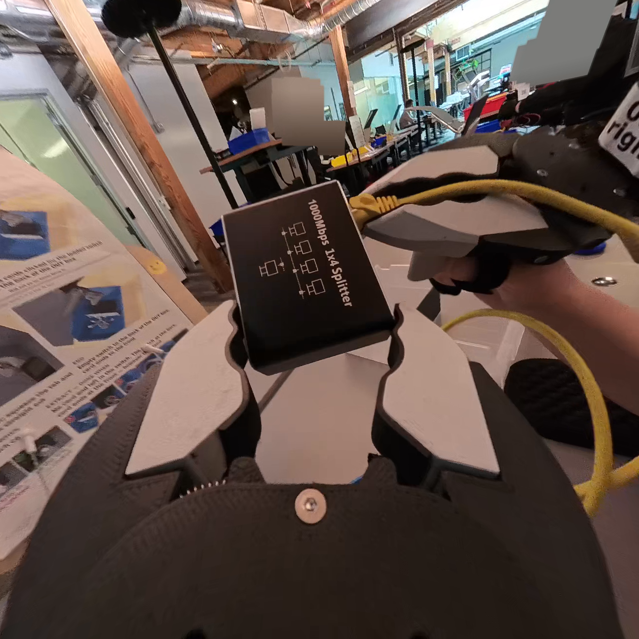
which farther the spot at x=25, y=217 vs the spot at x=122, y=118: The spot at x=122, y=118
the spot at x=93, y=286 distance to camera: 34 centimetres
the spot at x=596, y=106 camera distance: 137 centimetres
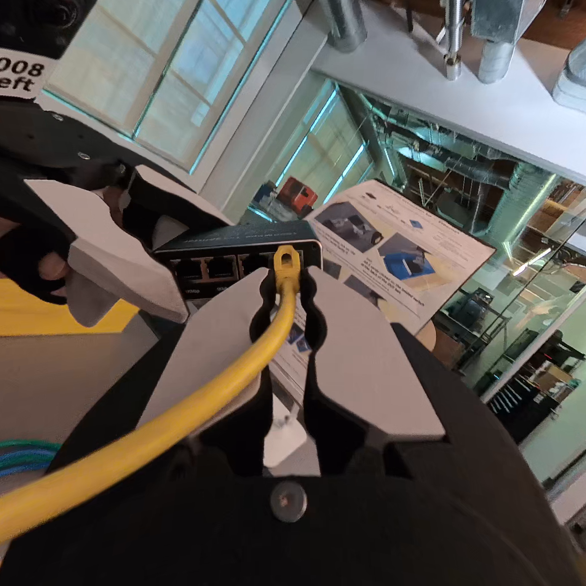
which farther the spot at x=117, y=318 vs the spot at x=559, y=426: The spot at x=559, y=426
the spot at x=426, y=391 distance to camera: 7 centimetres
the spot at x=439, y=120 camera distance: 262 centimetres
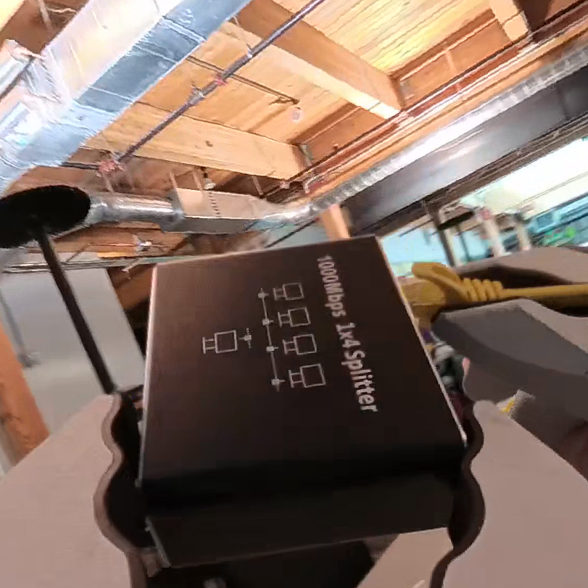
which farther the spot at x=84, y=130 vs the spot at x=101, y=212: The spot at x=101, y=212
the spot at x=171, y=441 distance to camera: 11 centimetres
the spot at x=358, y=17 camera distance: 531 centimetres
